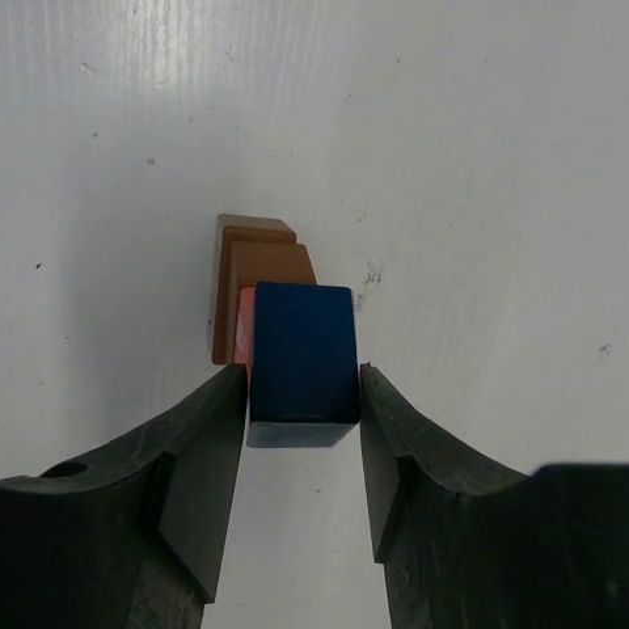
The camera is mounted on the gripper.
### If the photo is cropped starting at the lower edge, would the brown block at [235, 228] be removed before the blue block at [304, 372]?
no

### Plotting raw top-origin pixel (x, y) centers on a standard y-up chart, which point sits nearer the chart's top, the blue block at [304, 372] or the brown block at [235, 228]?
the blue block

